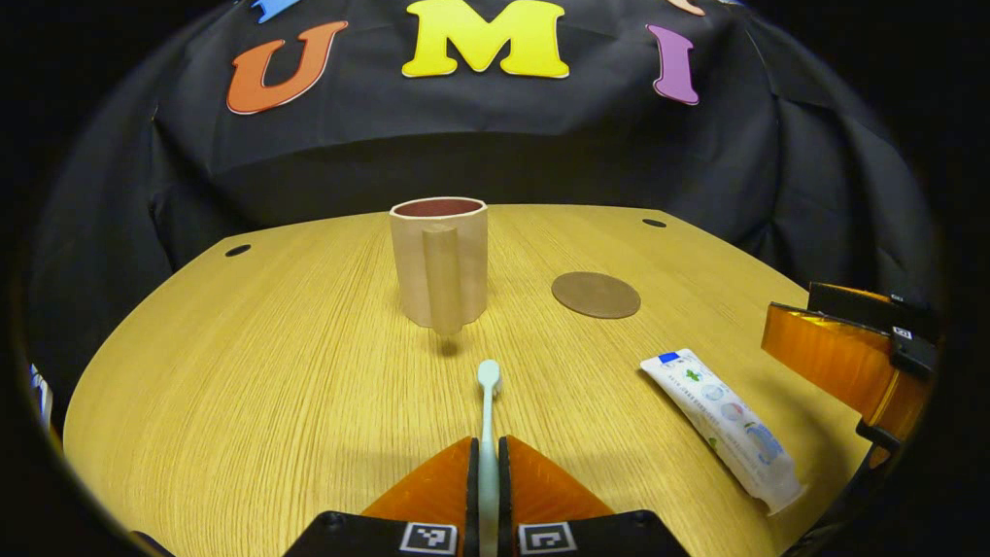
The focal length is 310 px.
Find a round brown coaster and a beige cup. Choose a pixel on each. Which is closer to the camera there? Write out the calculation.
Round brown coaster: pixel (588, 292), depth: about 29.7 cm
Beige cup: pixel (437, 224), depth: about 19.0 cm
Comparison: 19.0 < 29.7
Answer: beige cup
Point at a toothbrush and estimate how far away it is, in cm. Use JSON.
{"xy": [489, 369], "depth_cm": 18.9}
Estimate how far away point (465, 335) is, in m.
0.24
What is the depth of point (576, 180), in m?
0.59
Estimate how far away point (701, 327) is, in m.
0.25
